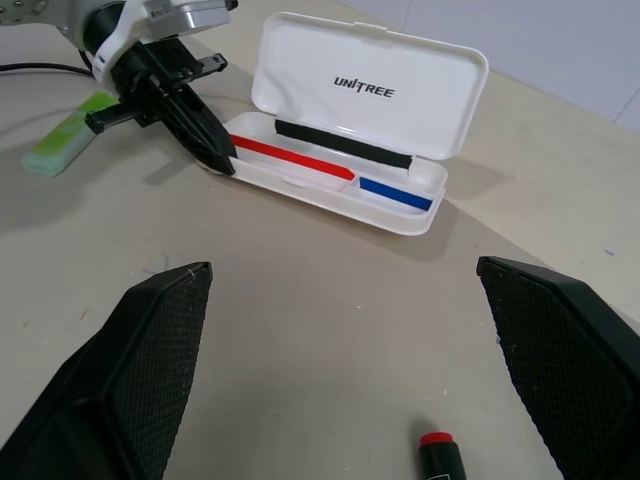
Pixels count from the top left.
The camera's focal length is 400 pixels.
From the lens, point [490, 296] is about 10 centimeters away.
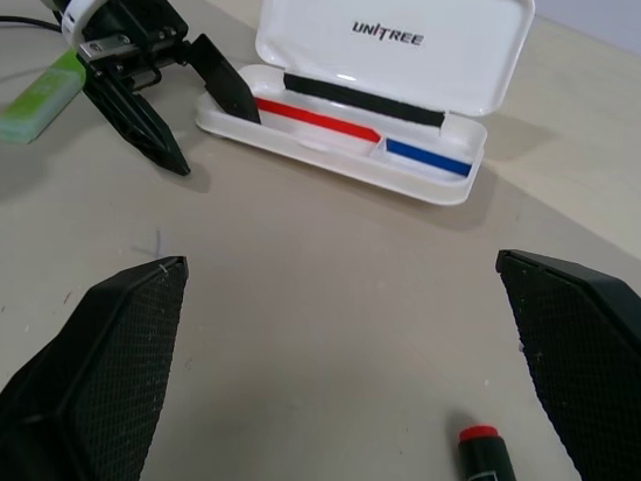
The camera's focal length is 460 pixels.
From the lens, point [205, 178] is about 30 centimeters away.
